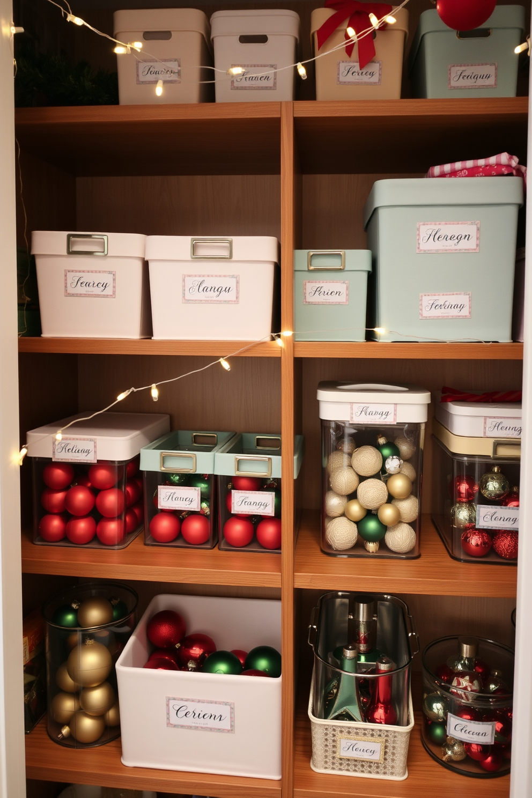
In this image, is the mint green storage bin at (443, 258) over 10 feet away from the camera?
No
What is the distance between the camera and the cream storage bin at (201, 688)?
4.8 feet.
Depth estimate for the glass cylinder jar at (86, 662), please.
About 5.0 feet from the camera.
